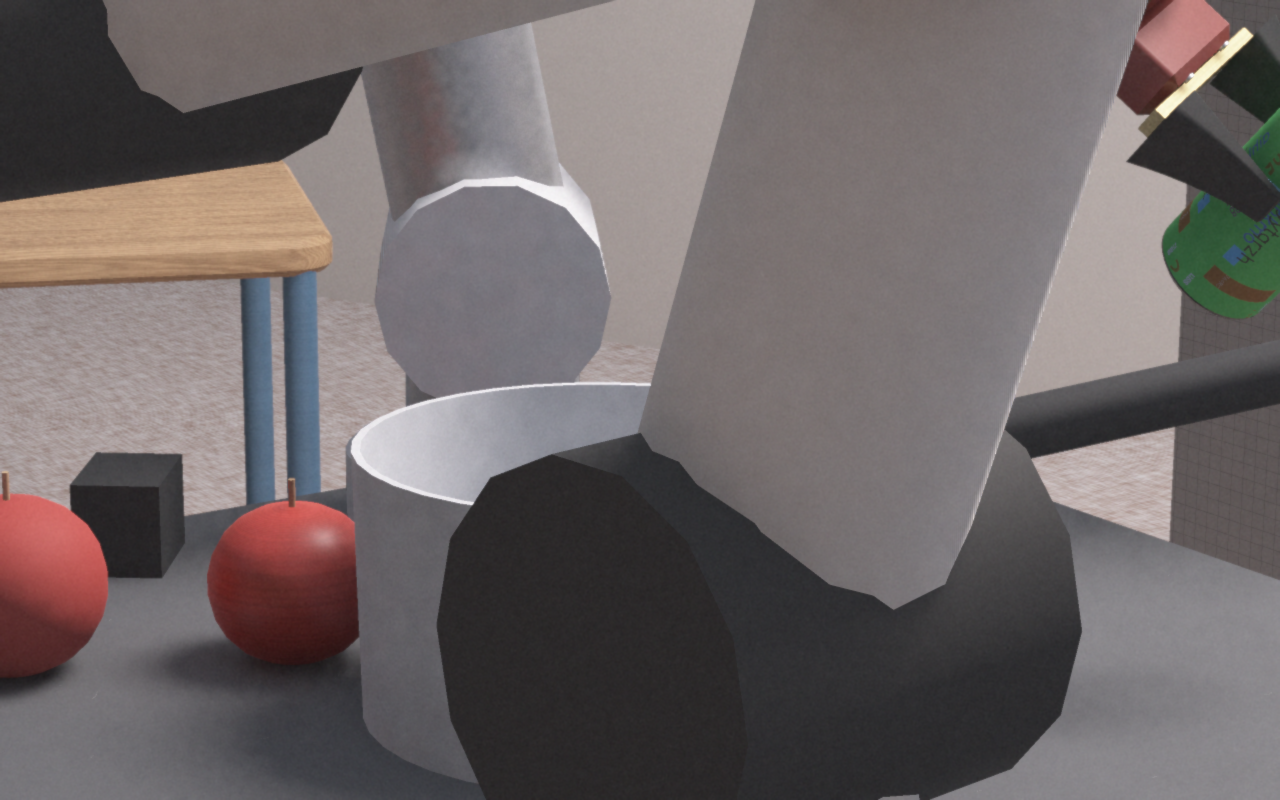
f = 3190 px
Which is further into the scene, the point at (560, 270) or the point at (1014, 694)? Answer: the point at (560, 270)
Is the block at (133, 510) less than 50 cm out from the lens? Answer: no
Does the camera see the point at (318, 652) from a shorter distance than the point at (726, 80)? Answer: yes
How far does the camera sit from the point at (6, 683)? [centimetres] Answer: 112.7 cm
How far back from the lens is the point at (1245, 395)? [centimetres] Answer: 110.1 cm
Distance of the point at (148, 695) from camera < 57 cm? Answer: no
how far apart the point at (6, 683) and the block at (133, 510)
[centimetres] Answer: 12.9 cm
